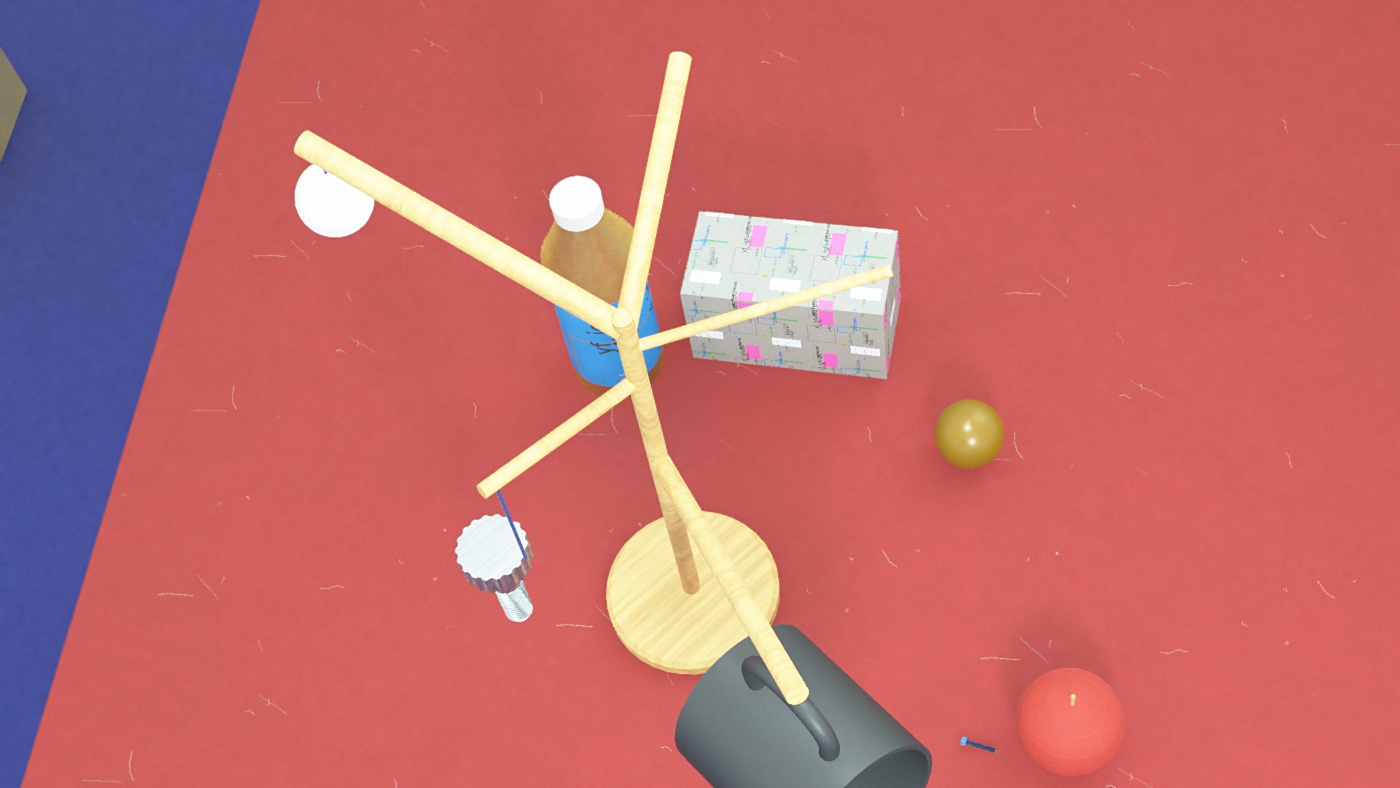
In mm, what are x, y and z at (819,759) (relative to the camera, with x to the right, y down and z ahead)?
(57, 175, 986)

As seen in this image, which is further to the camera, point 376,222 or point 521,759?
point 376,222

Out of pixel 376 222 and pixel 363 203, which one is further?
pixel 376 222

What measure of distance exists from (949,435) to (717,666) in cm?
29.2

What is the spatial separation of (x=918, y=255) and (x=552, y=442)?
434 millimetres

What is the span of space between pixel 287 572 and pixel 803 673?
41.8cm

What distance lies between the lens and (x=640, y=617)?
124.0 cm

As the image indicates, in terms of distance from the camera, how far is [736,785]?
1.01m

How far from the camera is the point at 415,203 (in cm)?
100.1

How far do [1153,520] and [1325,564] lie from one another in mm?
103

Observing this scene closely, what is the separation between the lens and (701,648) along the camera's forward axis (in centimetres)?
122.5

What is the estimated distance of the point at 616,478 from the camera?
1306mm

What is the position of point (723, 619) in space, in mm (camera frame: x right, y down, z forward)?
(14, 135, 1234)

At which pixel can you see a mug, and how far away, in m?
[787,737], 0.997 m

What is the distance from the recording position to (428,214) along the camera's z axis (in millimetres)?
1000

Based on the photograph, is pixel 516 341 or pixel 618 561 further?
pixel 516 341

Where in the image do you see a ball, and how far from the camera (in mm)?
[330, 204], 1027 mm

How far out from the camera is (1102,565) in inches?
48.82

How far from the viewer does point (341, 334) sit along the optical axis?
54.52 inches
